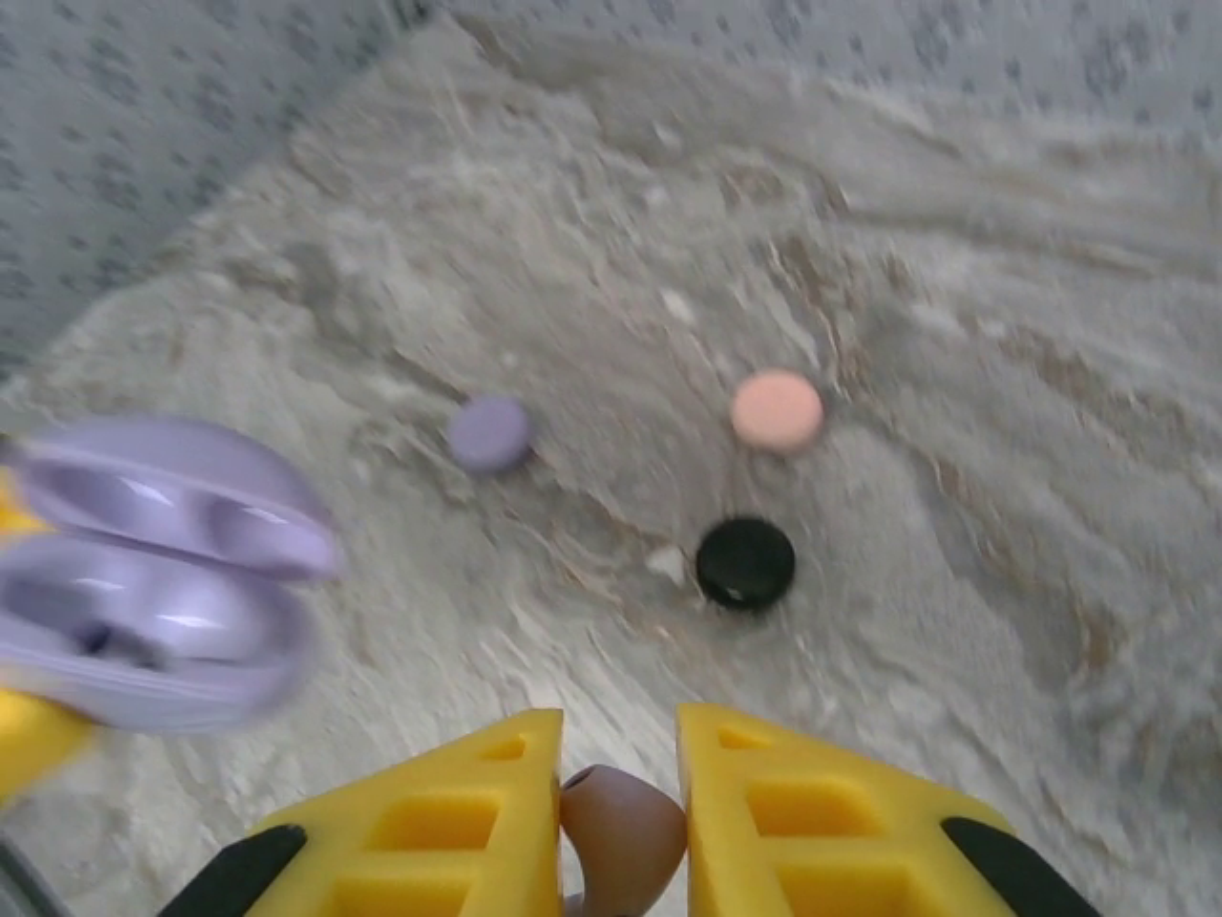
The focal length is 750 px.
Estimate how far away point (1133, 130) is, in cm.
49.2
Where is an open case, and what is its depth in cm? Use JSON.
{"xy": [134, 574], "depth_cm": 10.7}
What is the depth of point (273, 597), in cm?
11.6
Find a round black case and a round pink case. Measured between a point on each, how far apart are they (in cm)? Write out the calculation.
Round black case: pixel (743, 562), depth ≈ 36.2 cm
Round pink case: pixel (778, 413), depth ≈ 40.5 cm
Difference across the image ≈ 7.9 cm
Depth difference = 40.5 - 36.2 = 4.3 cm
Total distance = √(difference across the image² + depth difference²) = √(7.9² + 4.3²) = 9.0 cm
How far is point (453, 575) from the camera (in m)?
0.409
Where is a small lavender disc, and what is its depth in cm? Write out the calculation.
Location: (489, 436)
Edges: (447, 435), (531, 435)
Size in the image = 531 - 447 = 84 px
Real size ≈ 5.0 cm
Depth = focal length × real size / size in the image = 750 × 5.0 / 84 = 44.6 cm
